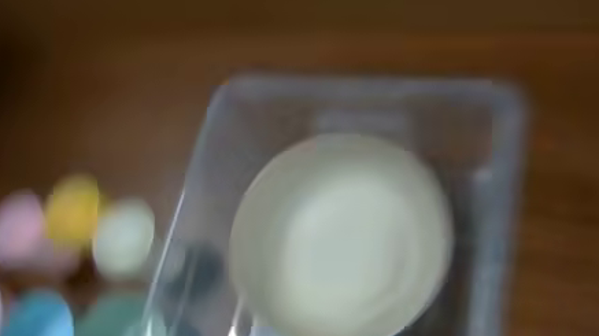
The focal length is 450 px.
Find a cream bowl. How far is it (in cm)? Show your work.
Position in the image: (343, 240)
Endpoints: (231, 234), (451, 252)
Size in pixels = √((451 - 231)² + (252 - 234)²) = 221 px
Physical size ≈ 19.7 cm
Depth = focal length × physical size / size in pixels = 450 × 19.7 / 221 = 40.1 cm
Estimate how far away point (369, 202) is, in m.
0.436
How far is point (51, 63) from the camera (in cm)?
68.5
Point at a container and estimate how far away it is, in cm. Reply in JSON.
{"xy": [498, 251], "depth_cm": 32.5}
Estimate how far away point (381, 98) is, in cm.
36.2
